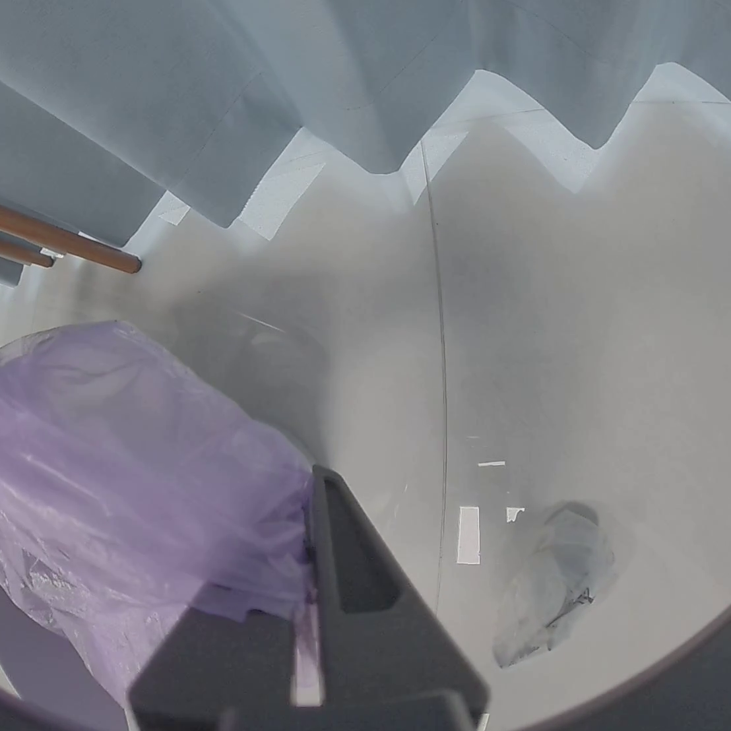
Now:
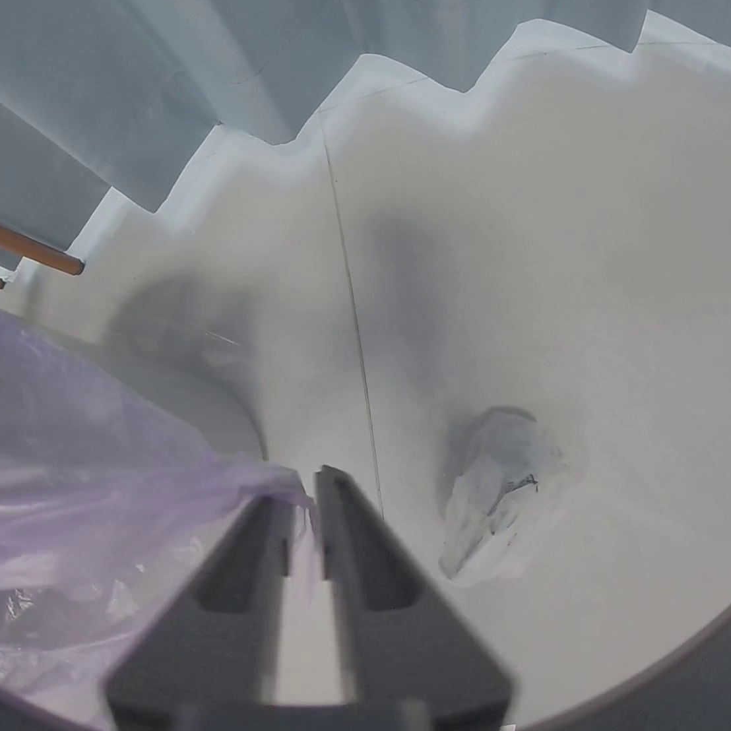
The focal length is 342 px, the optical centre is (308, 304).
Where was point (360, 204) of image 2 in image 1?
[464, 261]
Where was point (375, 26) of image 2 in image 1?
[502, 44]
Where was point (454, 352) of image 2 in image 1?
[540, 446]
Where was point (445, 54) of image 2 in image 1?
[587, 102]
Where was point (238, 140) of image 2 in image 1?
[325, 151]
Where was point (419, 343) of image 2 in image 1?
[508, 430]
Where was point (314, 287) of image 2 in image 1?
[403, 348]
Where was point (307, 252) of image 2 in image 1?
[399, 305]
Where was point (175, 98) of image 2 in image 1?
[257, 103]
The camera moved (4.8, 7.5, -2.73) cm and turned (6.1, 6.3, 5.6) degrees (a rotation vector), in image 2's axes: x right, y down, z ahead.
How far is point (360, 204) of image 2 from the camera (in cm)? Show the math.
In image 1: (464, 261)
Lens distortion: too large to triangulate
Depth ≈ 30.9 cm
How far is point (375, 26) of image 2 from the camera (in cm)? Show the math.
In image 1: (502, 44)
Lens distortion: too large to triangulate
Depth ≈ 28.2 cm
